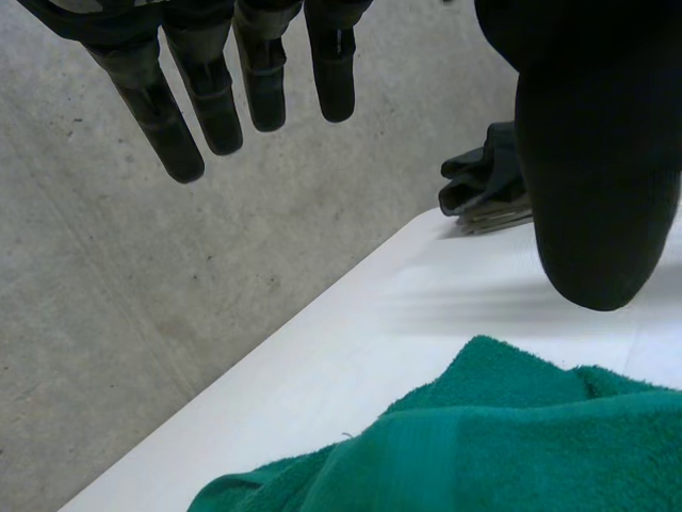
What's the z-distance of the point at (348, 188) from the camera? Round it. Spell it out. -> Thirty-five inches
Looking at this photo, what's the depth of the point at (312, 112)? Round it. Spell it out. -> Thirty-three inches
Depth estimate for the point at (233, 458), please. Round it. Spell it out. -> Sixteen inches
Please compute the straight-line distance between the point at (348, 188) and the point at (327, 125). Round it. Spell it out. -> Five inches
